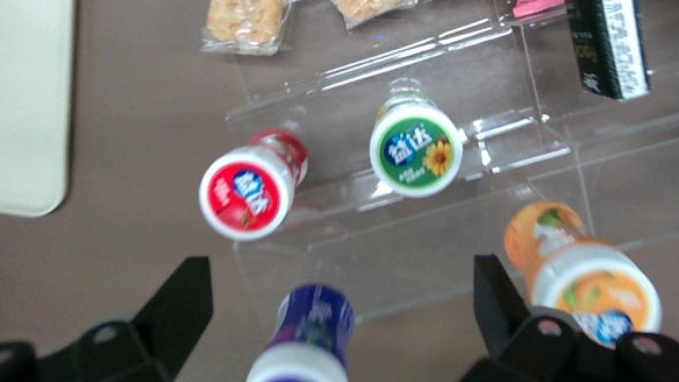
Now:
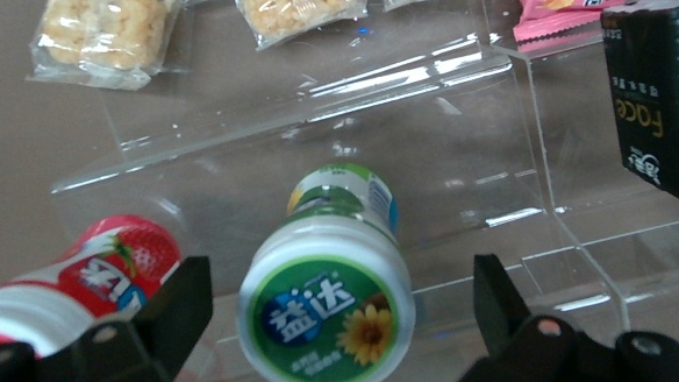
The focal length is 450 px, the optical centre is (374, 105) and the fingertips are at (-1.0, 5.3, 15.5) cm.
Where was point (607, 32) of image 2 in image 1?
[567, 5]
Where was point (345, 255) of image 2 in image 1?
[427, 115]
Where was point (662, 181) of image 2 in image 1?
[600, 89]
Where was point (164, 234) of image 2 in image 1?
[298, 141]
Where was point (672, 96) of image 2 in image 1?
[598, 35]
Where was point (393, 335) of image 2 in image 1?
[451, 158]
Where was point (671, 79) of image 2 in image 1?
[597, 26]
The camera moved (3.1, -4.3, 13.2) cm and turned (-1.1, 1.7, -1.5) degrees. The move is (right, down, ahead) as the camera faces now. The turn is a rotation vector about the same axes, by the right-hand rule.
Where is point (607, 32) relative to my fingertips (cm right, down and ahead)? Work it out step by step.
Match in image 1: (567, 5)
Lens distortion: small
With the camera's turn undone = (567, 5) rotated by (1.1, -1.7, 1.5) degrees = (555, 2)
Disparity in x = 555 - 607 = -52 px
Pixels from centre = 555 - 374 = 181 px
Depth = (focal length × move right - pixels from centre × move ahead) / disparity = (450 × 3.1 - 181 × 13.2) / (-52) = (1395 - 2389.2) / (-52) = -994.2 / (-52) = 19.1 cm
Right of the camera = (x - centre x) × depth / focal length = (607 - 374) × 19.1 / 450 = 9.9 cm
Down from the camera = (y - centre y) × depth / focal length = (32 - 105) × 19.1 / 450 = -3.1 cm
From the fingertips = (right, down, depth) - fingertips = (9.9, -3.1, 19.1) - (-1.0, 5.3, 15.5) = (10.9, -8.4, 3.6) cm
Between the fingers? no
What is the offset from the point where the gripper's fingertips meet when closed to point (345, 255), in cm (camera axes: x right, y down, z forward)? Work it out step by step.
Match in image 1: (427, 115)
Lens distortion: small
With the camera's turn undone = (427, 115) rotated by (1.1, -1.7, 1.5) degrees = (413, 108)
Disparity in y = 108 - 255 = -147 px
Pixels from centre = 108 - 105 = 3 px
Depth = (focal length × move down - pixels from centre × move ahead) / disparity = (450 × (-4.3) - 3 × 13.2) / (-147) = (-1935 - 39.6) / (-147) = -1974.6 / (-147) = 13.4 cm
Right of the camera = (x - centre x) × depth / focal length = (345 - 374) × 13.4 / 450 = -0.9 cm
Down from the camera = (y - centre y) × depth / focal length = (255 - 105) × 13.4 / 450 = 4.5 cm
From the fingertips = (right, down, depth) - fingertips = (-0.9, 4.5, 13.4) - (-1.0, 5.3, 15.5) = (0.1, -0.8, -2.1) cm
Between the fingers? maybe
